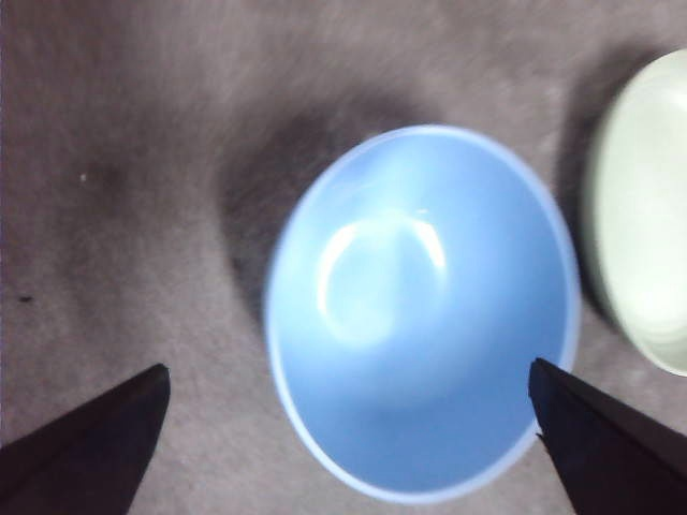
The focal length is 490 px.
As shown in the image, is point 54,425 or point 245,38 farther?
point 245,38

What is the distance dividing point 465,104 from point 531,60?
2.16 inches

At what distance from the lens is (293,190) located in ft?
0.705

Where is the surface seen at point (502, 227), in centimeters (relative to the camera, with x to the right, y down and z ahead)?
(7.0, -1.4, 22.5)

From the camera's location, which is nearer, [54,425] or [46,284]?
[54,425]

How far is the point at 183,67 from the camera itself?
0.638 ft

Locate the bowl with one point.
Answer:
(420, 311)

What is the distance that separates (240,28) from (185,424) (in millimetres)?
164

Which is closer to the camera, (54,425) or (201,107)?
(54,425)

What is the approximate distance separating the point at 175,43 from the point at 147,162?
0.049m

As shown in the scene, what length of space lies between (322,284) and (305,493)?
95 millimetres

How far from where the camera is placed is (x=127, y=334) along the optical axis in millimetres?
187

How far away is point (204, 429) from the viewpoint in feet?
0.654

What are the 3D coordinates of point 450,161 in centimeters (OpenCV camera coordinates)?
(4.1, -4.1, 20.5)

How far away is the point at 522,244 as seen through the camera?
0.737ft

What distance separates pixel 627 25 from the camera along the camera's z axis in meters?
0.308

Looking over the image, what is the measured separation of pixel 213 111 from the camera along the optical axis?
0.655ft

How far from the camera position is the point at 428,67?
0.801 feet
